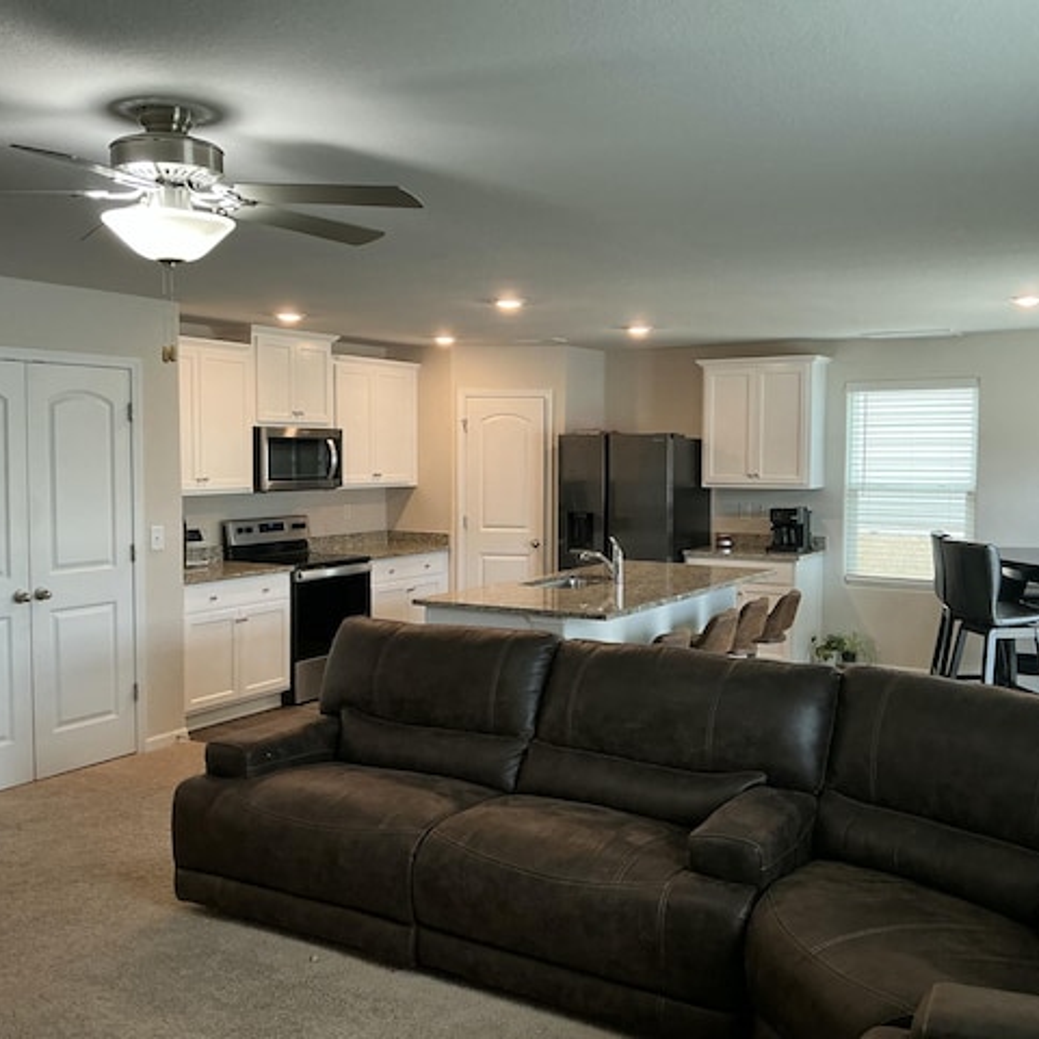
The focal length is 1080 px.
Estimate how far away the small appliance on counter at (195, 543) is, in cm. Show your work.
Opposite edges: (187, 522), (188, 569)
Physical span ≈ 29.2 cm
Apparent span = √((188 − 187)² + (569 − 522)²) = 47 px
Depth = focal length × physical span / apparent span = 1080 × 29.2 / 47 = 671.0 cm
